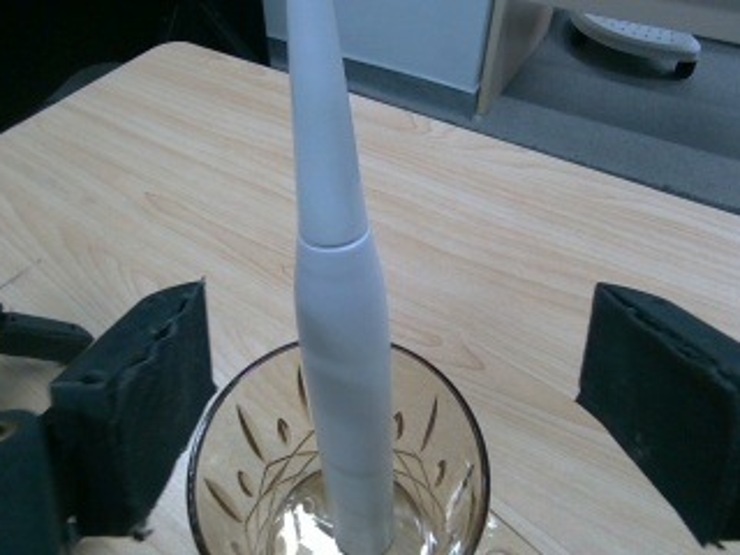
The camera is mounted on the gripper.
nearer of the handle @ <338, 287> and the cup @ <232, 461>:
The handle.
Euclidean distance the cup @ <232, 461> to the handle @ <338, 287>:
8.0 cm.
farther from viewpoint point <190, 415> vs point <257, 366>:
Point <257, 366>.
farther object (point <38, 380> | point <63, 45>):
Point <63, 45>.
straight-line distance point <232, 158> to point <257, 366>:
26.2 cm.
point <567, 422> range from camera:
24.2 cm.
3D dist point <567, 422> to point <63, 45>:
152.7 cm.
